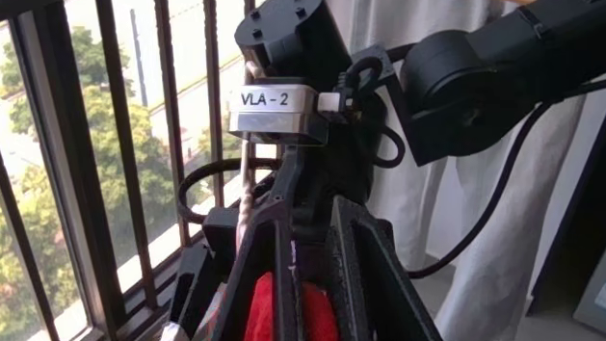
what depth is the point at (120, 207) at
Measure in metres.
1.23
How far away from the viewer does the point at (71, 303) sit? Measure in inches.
48
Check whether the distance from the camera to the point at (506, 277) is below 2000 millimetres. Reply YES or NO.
YES
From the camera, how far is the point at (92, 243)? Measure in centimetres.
114
